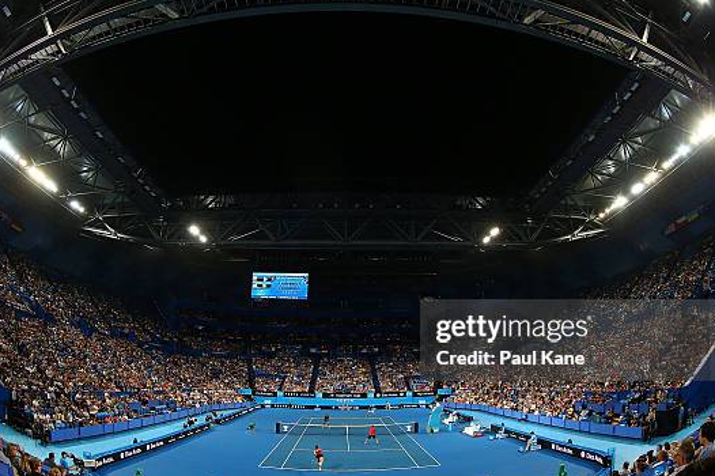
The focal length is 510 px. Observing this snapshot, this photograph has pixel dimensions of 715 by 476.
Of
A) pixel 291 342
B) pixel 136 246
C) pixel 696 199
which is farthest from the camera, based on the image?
pixel 291 342

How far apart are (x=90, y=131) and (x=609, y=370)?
113ft

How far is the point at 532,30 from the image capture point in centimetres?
1564

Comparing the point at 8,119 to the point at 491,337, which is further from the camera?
the point at 491,337

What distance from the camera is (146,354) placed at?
45.0m

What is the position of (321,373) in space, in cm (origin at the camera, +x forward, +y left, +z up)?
(5800, 413, -1548)

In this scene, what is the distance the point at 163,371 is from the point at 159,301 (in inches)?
544

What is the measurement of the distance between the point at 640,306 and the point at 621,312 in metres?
2.14

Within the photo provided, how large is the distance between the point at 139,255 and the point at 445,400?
3213 centimetres

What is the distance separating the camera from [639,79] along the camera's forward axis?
781 inches

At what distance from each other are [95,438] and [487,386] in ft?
106

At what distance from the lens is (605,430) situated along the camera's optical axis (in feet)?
86.3

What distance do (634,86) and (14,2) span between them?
21.5m

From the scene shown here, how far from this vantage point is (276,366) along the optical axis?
57987 mm

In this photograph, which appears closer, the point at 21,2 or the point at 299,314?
the point at 21,2

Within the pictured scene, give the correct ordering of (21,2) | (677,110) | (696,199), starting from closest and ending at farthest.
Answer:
(21,2) < (677,110) < (696,199)

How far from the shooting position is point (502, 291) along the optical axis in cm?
5752

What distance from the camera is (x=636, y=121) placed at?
22590 millimetres

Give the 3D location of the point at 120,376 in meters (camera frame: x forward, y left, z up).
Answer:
(36.07, 17.02, -9.91)

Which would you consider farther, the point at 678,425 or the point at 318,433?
the point at 318,433

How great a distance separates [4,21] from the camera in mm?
14924

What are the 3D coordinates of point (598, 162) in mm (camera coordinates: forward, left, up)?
(26702, -12407, 3864)

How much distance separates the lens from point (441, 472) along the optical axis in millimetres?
20550
